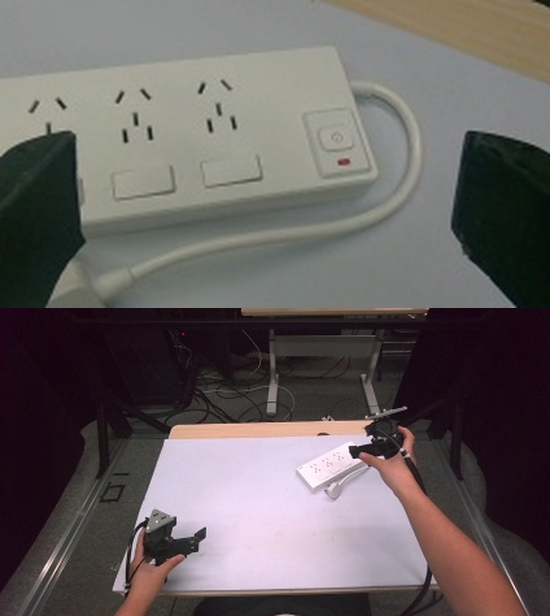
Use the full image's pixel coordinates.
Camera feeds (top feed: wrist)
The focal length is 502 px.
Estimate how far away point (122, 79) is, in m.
0.270
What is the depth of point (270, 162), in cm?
25.6
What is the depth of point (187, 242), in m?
0.259
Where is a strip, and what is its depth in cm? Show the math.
Position in the image: (164, 145)
Endpoints: (152, 65), (167, 223)
Apparent size = sqrt((167 - 152)^2 + (223 - 65)^2) = 159 px
Actual size: about 8.6 cm
Depth = focal length * actual size / apparent size = 502 * 8.6 / 159 = 27.2 cm
